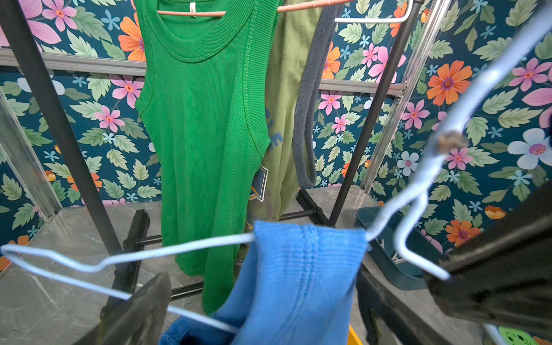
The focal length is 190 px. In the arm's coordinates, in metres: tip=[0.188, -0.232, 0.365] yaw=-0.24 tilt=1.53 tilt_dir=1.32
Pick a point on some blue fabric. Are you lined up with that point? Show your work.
Blue fabric: pixel (302, 283)
Going straight down, the gripper lands at: (267, 282)
Gap right in the picture ≈ 0.013 m
Gap up in the picture ≈ -0.009 m
Picture right, in the arm's axes = (cos(yaw), sin(yaw)) = (cos(-0.24), sin(-0.24)) = (0.971, -0.238)
Picture up, in the arm's axes = (-sin(yaw), cos(yaw)) = (0.238, 0.971)
Move = gap right · picture right + gap up · picture up = 0.013 · (0.971, -0.238) + (-0.009) · (0.238, 0.971) = (0.010, -0.012) m
New position = tip + move = (0.188, -0.232) + (0.010, -0.012) = (0.198, -0.244) m
Length of the move = √(0.010² + (-0.012)²) = 0.016 m
Lined up (within 0.02 m)? 0.016 < 0.02, so yes
